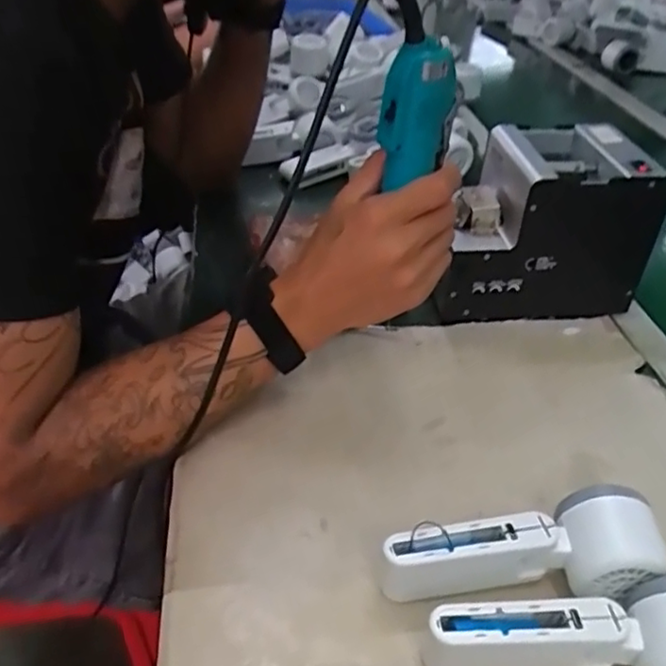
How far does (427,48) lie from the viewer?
1.267 ft

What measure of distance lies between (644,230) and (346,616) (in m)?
0.40

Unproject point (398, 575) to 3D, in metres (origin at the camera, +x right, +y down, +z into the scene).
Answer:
(0.038, 0.142, 0.369)

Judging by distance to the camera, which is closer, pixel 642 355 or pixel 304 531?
pixel 304 531

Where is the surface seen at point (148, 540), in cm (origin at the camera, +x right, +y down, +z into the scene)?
(-16.4, 18.4, 55.9)

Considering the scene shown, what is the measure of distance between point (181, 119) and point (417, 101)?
350 mm

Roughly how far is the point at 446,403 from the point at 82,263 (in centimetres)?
37.2

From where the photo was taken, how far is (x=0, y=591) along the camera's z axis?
1.928 ft

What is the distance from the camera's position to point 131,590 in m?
0.58

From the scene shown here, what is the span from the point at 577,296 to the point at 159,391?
377 mm

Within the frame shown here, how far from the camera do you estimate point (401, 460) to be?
1.516 feet

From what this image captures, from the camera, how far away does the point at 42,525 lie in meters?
0.54

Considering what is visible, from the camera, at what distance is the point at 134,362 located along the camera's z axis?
1.442 ft

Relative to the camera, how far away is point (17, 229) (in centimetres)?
56.2

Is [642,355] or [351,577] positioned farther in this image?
[642,355]

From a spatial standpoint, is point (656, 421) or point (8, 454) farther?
point (656, 421)

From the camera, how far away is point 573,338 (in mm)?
576

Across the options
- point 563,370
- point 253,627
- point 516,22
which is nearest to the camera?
point 253,627

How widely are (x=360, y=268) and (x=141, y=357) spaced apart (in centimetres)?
16.6

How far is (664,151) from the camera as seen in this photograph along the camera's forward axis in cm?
176.7

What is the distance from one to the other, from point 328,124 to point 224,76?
0.590 ft

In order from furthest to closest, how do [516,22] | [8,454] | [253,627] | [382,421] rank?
[516,22], [382,421], [8,454], [253,627]

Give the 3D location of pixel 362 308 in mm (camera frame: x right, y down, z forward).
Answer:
(21, -17, 456)
